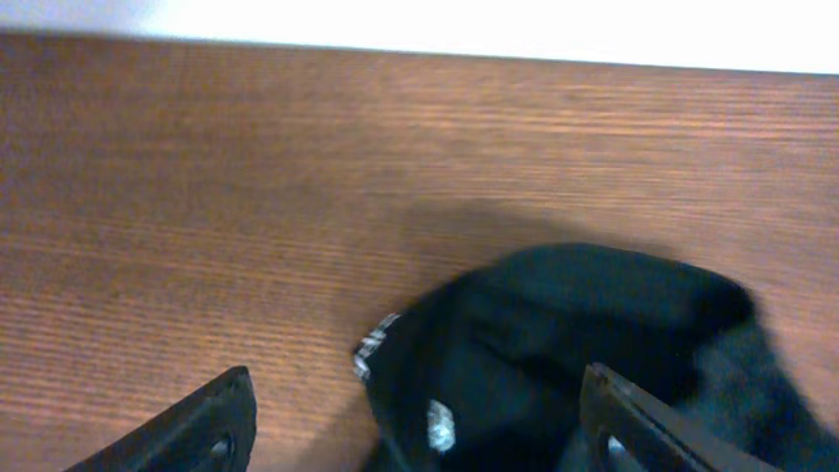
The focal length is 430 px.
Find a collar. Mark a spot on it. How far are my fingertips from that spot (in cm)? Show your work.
Where the fingertips would meet: pixel (416, 387), depth ~ 9.5 cm
Collar: pixel (551, 342), depth ~ 14.5 cm
Ahead = object depth - fingertip depth = 14.5 - 9.5 = 5.0 cm
Right of the fingertips ~ 4.5 cm
Down from the fingertips ~ 0.2 cm
Distance = sqrt(ahead**2 + right**2 + down**2) = sqrt(5.0**2 + 4.5**2 + 0.2**2) = 6.7 cm
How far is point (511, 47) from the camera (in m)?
0.167
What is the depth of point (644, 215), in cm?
15.6
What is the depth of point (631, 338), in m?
0.145
